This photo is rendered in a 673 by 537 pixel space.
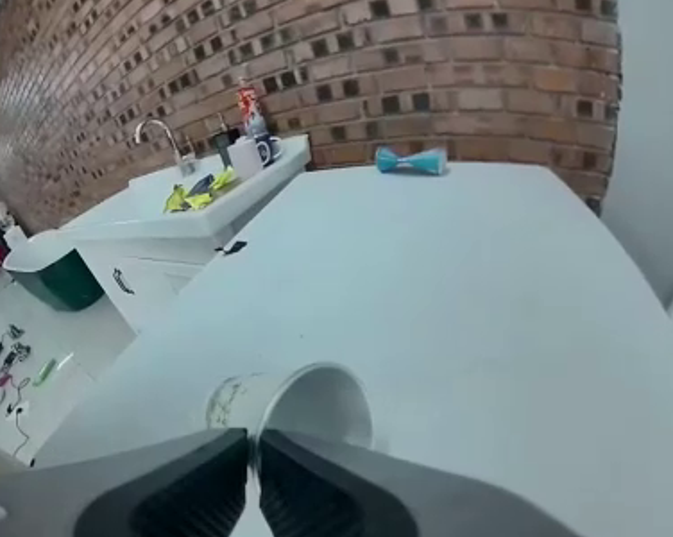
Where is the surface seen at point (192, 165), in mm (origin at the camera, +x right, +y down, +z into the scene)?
(-536, -418, 920)

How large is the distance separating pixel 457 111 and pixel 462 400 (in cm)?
70.6

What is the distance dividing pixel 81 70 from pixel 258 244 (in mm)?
1405

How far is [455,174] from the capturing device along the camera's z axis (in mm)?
554

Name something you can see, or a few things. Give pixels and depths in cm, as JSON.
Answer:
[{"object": "white table", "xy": [487, 301], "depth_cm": 26.8}, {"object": "small white paper cup", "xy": [323, 400], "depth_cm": 13.0}]

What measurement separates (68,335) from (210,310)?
6.917ft

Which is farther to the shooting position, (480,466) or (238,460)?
(480,466)

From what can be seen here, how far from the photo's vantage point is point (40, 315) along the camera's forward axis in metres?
1.565

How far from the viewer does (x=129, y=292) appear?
85.5 cm

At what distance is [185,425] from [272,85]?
0.875 meters

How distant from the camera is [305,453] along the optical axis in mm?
77

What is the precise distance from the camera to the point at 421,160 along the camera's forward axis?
0.538 m

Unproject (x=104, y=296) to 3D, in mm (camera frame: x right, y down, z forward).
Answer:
(-1907, 207, 1701)

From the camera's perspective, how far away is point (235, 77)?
0.724 m

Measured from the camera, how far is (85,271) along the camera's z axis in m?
1.538

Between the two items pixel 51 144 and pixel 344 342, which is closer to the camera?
pixel 344 342

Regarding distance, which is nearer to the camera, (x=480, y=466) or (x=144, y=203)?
(x=480, y=466)

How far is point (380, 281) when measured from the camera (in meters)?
0.310
